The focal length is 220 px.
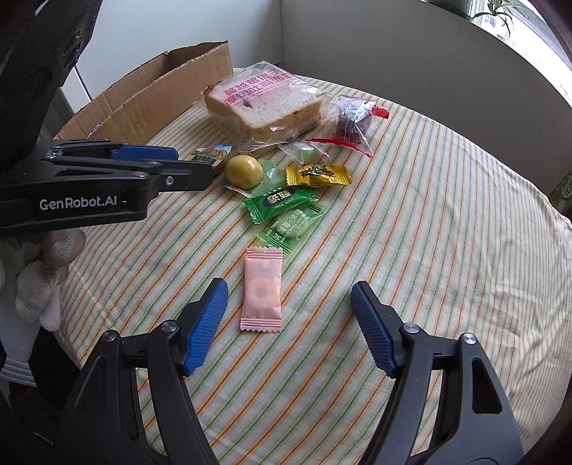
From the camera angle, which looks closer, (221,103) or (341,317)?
(341,317)

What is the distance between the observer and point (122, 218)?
0.221 feet

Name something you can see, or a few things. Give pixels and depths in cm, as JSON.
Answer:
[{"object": "pink sachet", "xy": [262, 290], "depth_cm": 11.8}]

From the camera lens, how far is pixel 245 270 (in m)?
0.123

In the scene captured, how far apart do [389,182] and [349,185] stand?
3.5cm

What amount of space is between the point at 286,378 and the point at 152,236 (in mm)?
131

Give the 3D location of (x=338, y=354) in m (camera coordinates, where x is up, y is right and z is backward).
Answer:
(-0.069, 0.027, -0.101)

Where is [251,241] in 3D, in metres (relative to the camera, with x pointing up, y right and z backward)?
(-0.010, -0.023, -0.139)

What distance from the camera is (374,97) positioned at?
229 millimetres

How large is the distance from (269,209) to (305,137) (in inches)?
3.40

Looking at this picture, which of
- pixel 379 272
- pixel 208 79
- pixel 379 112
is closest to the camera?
pixel 379 272

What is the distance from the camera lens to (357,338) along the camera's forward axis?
4.15 inches

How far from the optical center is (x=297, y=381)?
95mm

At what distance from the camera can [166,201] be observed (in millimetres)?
157

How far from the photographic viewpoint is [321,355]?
0.102 m

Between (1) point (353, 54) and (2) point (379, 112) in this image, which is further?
(1) point (353, 54)

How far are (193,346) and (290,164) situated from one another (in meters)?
0.145

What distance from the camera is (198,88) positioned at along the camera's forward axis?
0.225m
